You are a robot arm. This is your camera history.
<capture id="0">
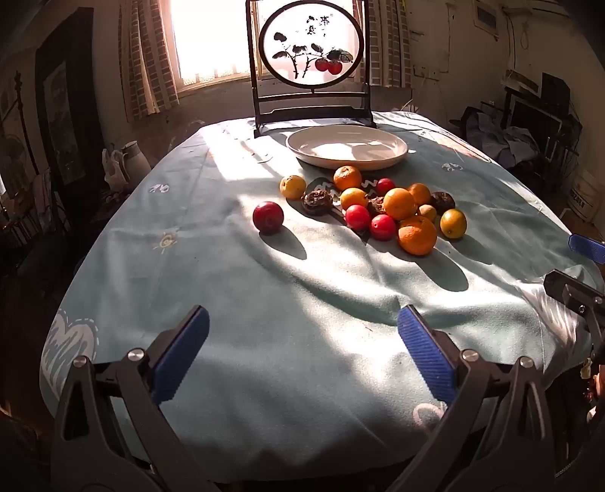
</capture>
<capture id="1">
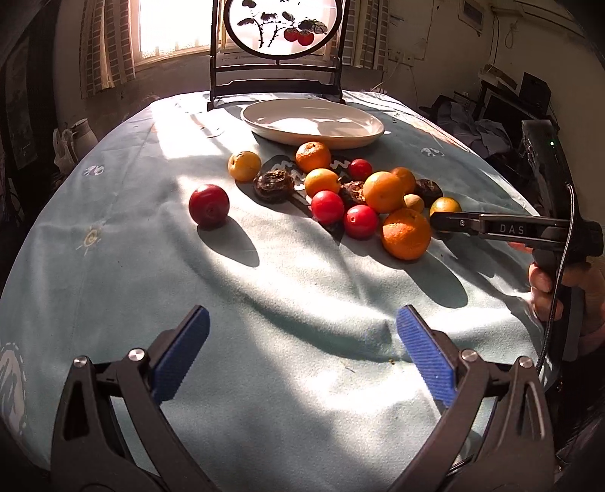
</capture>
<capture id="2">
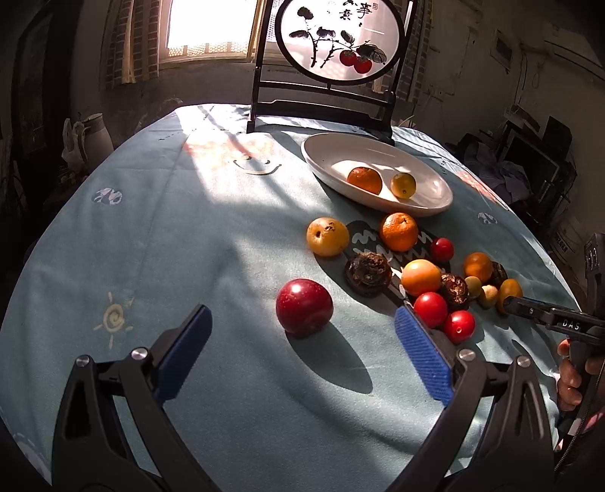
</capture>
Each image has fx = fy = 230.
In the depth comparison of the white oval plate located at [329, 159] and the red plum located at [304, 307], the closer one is the red plum.
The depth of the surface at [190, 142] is 13.4 inches.
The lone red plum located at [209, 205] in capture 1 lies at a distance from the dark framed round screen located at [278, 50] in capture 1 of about 21.5 inches.
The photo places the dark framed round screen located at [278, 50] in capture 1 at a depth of 18.1 inches.
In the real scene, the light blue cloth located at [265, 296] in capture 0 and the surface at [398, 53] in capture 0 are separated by 51.7 inches, point to point.
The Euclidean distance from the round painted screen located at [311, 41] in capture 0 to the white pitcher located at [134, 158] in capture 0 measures 35.3 inches.
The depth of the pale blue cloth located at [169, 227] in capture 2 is 8.2 inches.
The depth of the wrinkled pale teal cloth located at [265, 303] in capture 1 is 5.9 inches.
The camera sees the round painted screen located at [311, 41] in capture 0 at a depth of 19.3 inches.
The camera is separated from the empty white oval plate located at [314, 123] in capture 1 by 16.2 inches.
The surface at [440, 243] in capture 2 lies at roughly 9.3 inches from the camera.
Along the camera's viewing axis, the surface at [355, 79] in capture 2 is 17.8 inches out.
